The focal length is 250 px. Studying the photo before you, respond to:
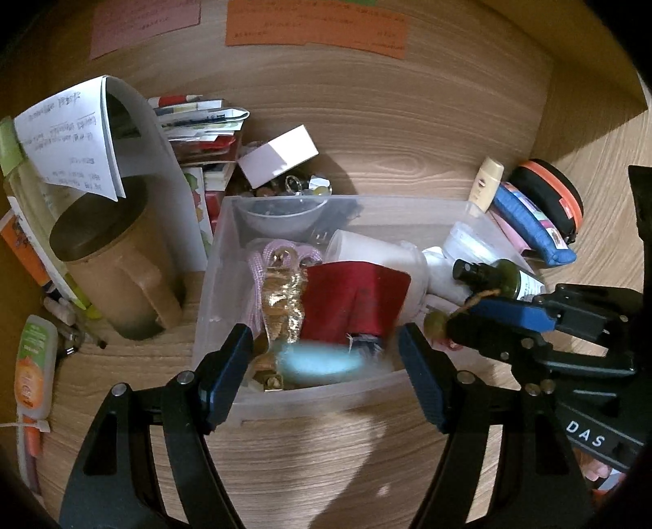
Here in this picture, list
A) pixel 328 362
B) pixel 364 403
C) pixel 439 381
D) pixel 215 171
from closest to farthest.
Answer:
pixel 439 381 < pixel 328 362 < pixel 364 403 < pixel 215 171

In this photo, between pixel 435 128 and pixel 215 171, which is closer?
pixel 215 171

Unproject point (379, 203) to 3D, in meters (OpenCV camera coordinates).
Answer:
(0.048, -0.053, 0.216)

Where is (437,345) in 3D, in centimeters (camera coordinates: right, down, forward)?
(5.9, 4.4, 11.9)

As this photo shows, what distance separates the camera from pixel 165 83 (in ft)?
0.581

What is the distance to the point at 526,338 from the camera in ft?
0.267

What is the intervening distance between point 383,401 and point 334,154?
0.274 meters

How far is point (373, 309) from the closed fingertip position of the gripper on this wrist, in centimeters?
3.1

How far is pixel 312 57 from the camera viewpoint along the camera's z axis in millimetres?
203

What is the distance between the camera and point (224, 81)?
0.199 meters

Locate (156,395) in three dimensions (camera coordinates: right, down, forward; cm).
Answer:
(-5.9, 4.6, 6.2)

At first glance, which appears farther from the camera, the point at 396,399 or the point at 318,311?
the point at 396,399

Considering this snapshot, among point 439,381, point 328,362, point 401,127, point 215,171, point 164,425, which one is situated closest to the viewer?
point 164,425

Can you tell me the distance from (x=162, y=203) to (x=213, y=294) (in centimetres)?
10.8

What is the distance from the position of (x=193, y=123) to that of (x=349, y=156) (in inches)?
7.81

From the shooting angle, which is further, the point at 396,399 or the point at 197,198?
the point at 197,198

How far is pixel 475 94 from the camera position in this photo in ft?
0.824

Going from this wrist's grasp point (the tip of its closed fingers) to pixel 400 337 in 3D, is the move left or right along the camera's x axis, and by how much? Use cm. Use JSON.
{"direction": "right", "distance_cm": 3.5}

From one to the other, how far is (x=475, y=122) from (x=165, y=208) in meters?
0.410

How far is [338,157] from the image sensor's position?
11.71 inches

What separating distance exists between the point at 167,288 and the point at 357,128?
26.9 cm

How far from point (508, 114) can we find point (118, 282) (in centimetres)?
52.6

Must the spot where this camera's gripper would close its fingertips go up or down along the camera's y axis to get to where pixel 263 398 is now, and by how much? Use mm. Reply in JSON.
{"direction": "down", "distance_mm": 21}

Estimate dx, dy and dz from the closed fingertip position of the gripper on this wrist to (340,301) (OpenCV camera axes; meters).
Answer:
(0.008, -0.013, 0.006)

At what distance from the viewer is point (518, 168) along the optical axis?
321mm

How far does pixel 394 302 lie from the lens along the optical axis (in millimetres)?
150

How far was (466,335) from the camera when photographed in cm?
11.0
